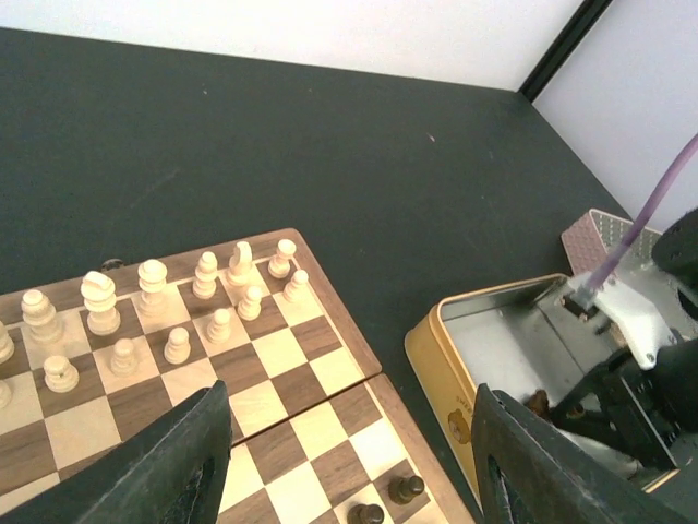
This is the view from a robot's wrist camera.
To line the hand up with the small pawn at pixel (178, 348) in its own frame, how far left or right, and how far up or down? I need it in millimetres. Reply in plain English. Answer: In the tool frame, pointing the fingers straight at the small pawn at pixel (178, 348) calls for a shift of 109 mm to the left and 89 mm down.
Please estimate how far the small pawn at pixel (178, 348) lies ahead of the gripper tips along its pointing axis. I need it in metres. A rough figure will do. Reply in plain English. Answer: Counting only the direction the gripper points, the small pawn at pixel (178, 348) is ahead of the jaw tips by 0.14 m.
